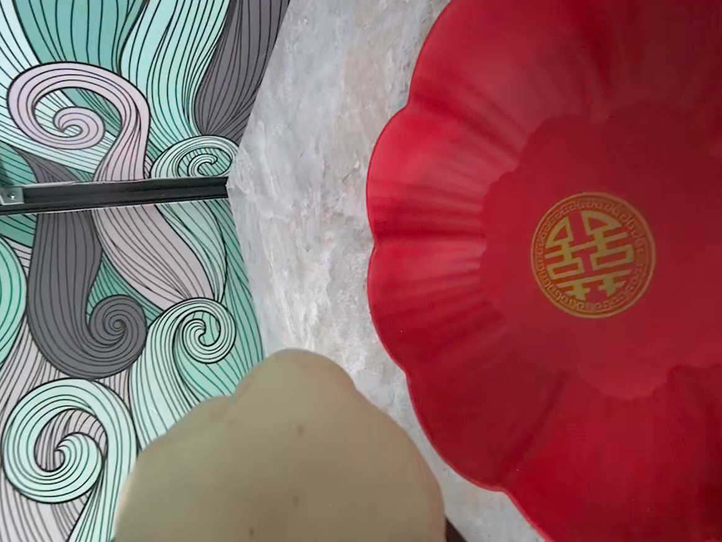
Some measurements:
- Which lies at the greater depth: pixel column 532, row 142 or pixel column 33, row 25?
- Pixel column 33, row 25.
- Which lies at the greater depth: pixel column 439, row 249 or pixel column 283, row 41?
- Pixel column 283, row 41.
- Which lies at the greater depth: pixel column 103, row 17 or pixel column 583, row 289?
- Pixel column 103, row 17.
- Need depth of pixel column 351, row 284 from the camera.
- 43.9 centimetres.
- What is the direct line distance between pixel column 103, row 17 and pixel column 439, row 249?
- 44.5 centimetres.
